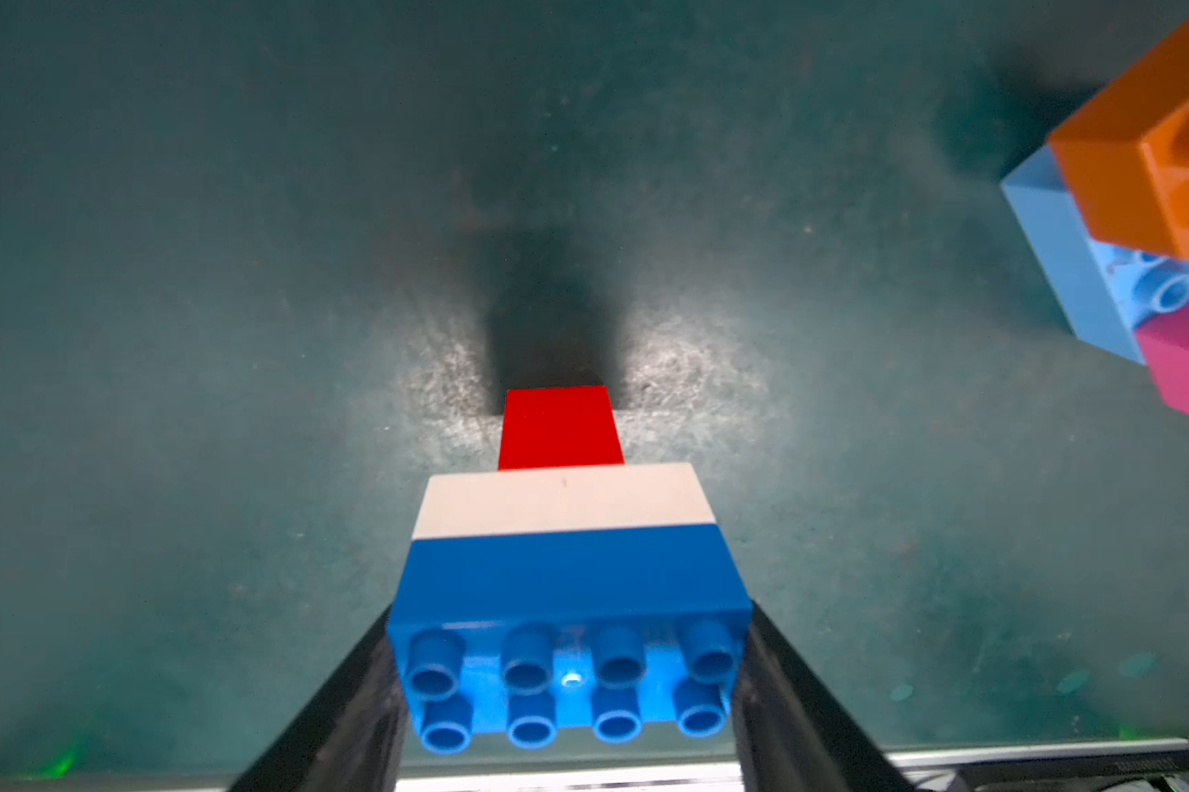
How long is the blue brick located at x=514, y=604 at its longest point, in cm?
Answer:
My estimate is 5.9cm.
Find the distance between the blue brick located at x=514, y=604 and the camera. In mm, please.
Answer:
I'd estimate 77mm.
